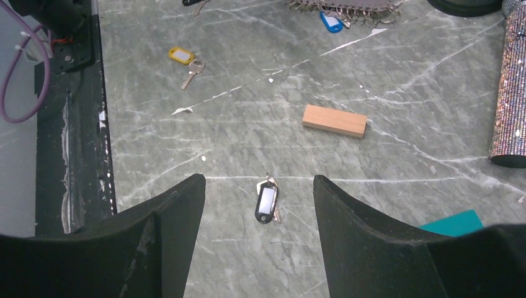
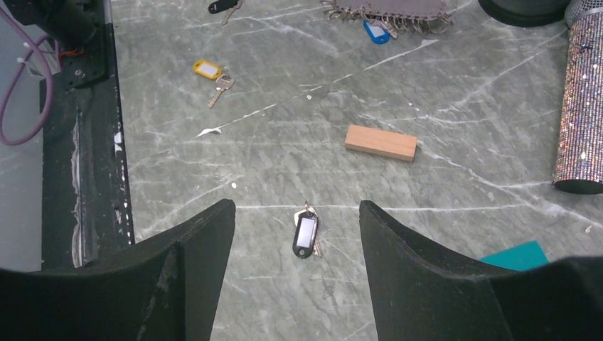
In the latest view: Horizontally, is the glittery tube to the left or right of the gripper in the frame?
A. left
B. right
B
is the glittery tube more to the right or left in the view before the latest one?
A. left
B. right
B
